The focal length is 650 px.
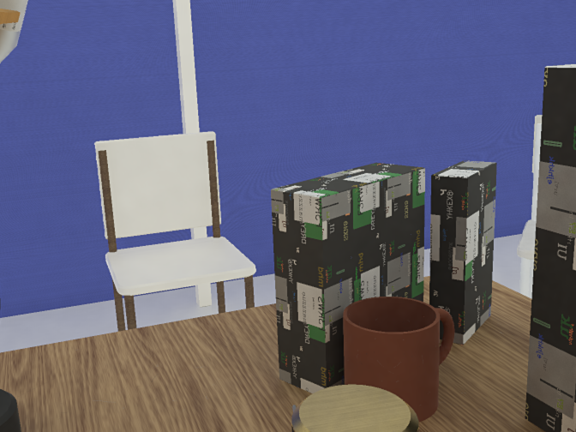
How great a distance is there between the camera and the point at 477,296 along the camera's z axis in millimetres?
711

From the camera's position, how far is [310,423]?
1.098 ft

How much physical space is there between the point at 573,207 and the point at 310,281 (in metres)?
0.22

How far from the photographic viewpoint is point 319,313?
1.881 ft

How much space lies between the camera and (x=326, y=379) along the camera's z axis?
1.918 feet

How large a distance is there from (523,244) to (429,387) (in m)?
1.77

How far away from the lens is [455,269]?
67.4 centimetres

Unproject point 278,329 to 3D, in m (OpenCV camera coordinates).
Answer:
(-0.009, 0.107, 0.616)

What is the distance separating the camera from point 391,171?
2.095ft

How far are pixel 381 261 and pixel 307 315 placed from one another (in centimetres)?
9.1

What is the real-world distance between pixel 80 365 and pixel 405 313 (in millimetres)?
337

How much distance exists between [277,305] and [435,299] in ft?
0.61

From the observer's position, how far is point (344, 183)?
0.60m

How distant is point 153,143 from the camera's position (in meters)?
2.27

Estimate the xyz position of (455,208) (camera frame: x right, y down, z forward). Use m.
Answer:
(0.167, -0.007, 0.659)

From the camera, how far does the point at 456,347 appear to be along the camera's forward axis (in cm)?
68.4

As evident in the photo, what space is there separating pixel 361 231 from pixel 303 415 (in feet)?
0.89

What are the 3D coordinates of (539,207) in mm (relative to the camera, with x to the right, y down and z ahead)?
(191, -7, 504)
